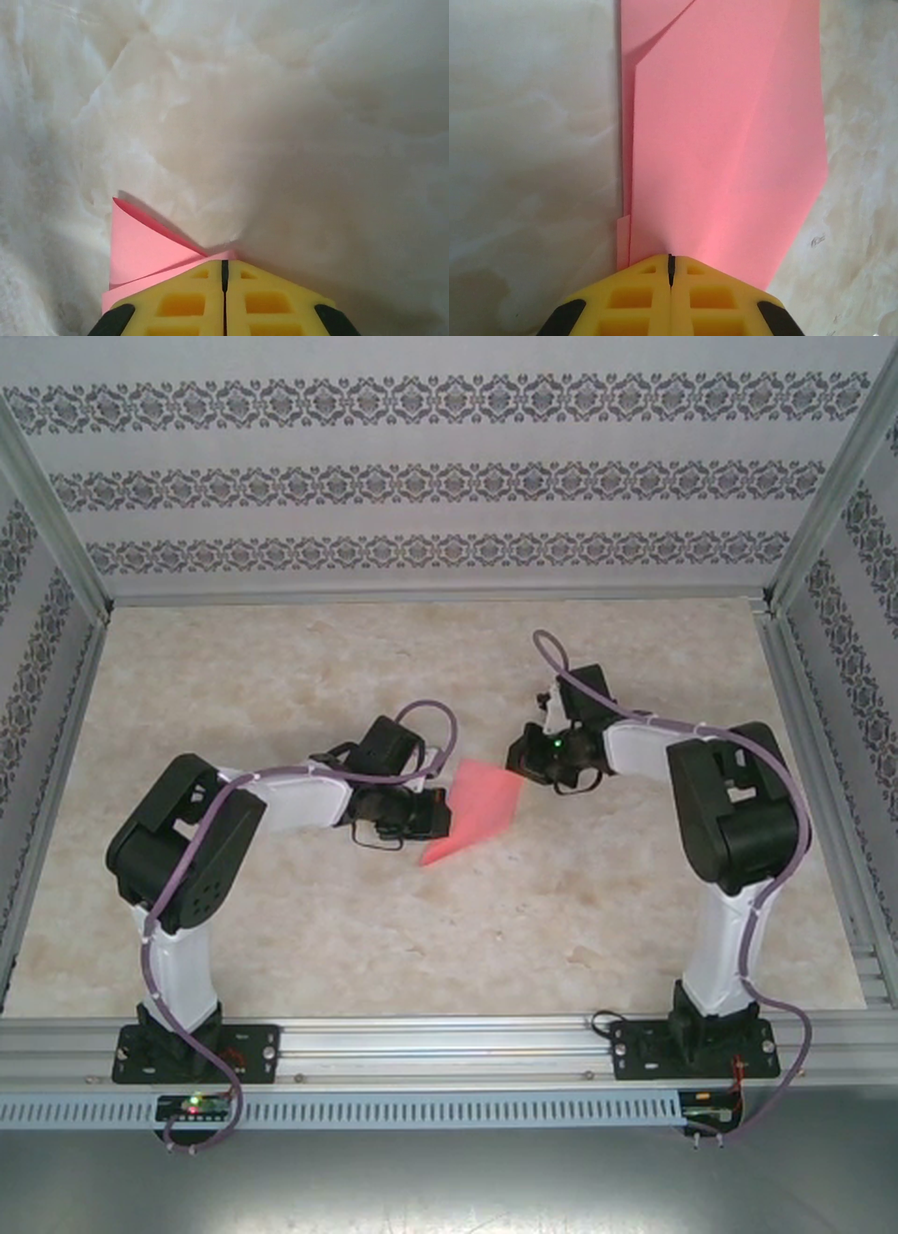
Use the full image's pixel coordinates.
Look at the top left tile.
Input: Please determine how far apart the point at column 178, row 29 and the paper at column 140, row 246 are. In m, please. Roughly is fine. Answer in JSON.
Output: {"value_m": 0.09}
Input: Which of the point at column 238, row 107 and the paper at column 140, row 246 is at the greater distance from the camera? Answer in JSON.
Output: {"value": "paper at column 140, row 246"}
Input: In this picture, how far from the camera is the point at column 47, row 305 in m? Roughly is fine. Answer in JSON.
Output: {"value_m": 0.23}
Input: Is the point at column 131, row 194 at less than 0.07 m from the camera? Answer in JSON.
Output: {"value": false}
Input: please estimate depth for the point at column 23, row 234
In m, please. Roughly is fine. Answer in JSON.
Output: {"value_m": 0.24}
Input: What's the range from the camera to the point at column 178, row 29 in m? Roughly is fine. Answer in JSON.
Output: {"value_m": 0.10}
